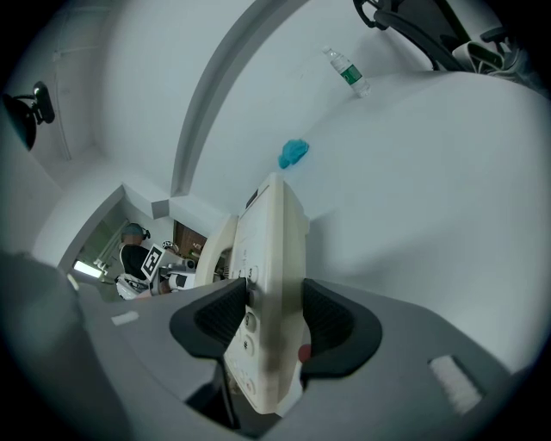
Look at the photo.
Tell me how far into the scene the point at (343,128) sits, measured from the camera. It's about 33.7 cm away.
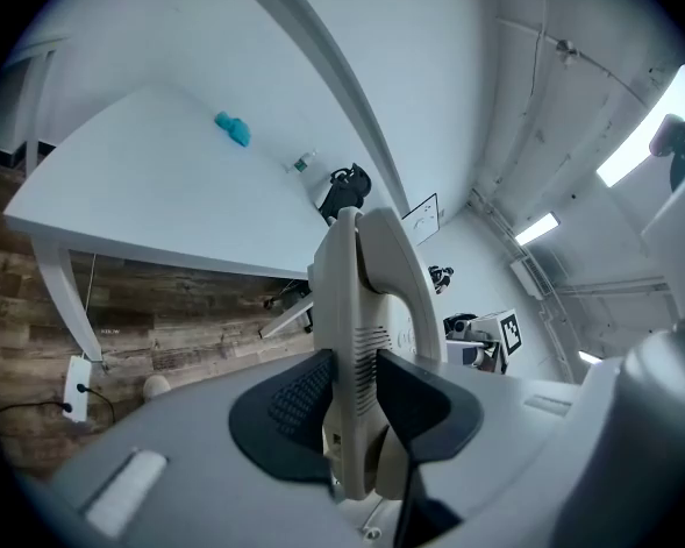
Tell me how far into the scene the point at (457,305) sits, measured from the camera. It's about 335.8 cm away.
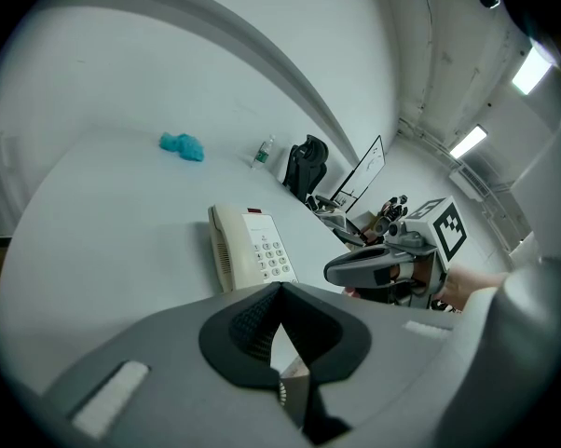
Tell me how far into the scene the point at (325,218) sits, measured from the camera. It's about 93.6 cm away.
